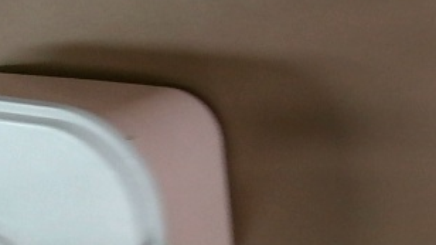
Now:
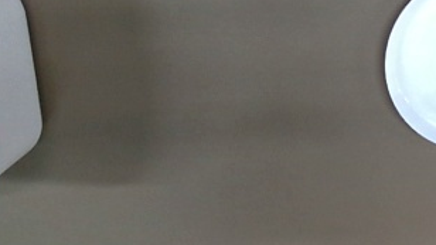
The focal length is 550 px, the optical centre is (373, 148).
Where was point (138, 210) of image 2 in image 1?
out of view
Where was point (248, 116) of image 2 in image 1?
out of view
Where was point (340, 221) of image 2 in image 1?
out of view
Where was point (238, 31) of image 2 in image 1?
out of view
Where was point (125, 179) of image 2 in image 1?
out of view
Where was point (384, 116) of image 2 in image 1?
out of view
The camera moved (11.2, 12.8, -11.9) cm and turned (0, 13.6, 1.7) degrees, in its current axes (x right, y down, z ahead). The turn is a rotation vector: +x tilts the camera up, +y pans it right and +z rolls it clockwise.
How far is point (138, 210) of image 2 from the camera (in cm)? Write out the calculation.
In image 1: out of view, so can't triangulate
Estimated depth ≈ 62.6 cm
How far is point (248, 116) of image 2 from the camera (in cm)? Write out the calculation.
In image 1: out of view, so can't triangulate
Estimated depth ≈ 58.6 cm
